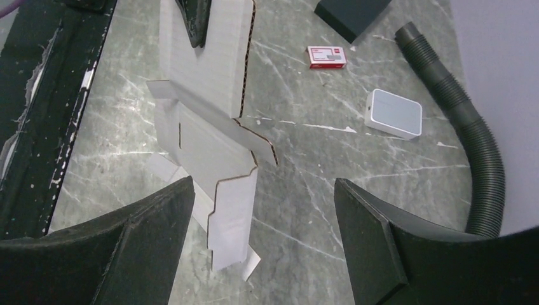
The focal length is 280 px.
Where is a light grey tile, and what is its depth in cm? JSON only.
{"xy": [394, 113], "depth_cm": 49.9}
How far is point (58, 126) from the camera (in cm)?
37.8
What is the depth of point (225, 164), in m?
0.220
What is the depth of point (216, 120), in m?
0.211
